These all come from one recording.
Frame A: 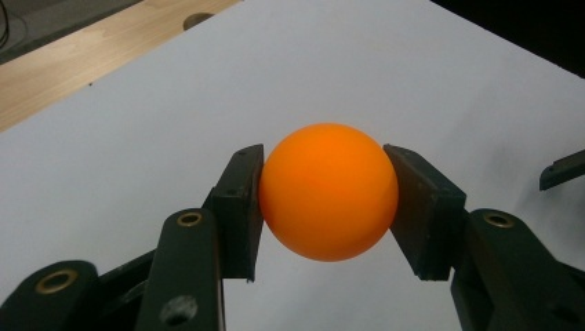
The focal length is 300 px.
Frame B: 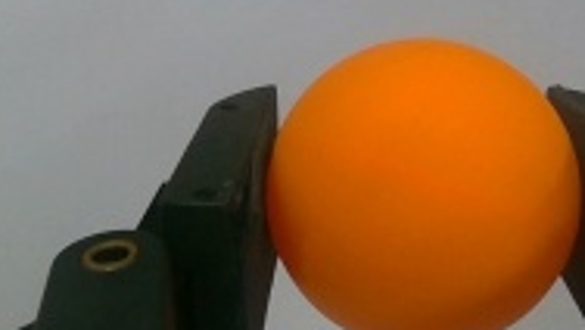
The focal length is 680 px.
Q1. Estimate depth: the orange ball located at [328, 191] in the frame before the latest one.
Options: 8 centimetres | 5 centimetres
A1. 8 centimetres

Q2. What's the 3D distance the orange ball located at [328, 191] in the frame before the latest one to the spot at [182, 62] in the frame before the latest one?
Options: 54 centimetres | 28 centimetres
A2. 28 centimetres

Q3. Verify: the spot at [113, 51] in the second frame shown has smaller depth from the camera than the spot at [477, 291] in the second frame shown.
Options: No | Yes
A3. No

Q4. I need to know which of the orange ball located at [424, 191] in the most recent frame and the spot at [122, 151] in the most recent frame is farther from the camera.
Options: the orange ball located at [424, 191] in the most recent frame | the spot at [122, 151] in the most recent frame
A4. the spot at [122, 151] in the most recent frame

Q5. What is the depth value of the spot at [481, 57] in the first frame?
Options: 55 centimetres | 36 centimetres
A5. 36 centimetres

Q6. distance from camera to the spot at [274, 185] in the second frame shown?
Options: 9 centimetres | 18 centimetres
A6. 9 centimetres

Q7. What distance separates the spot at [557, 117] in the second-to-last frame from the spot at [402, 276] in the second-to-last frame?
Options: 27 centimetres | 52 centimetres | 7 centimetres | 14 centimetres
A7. 27 centimetres

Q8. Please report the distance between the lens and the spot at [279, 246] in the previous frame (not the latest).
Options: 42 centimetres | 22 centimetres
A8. 22 centimetres

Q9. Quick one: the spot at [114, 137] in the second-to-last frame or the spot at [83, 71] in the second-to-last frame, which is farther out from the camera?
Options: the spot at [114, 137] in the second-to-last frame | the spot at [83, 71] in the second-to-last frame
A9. the spot at [83, 71] in the second-to-last frame

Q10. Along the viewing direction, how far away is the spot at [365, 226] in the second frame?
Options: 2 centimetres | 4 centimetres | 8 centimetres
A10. 8 centimetres

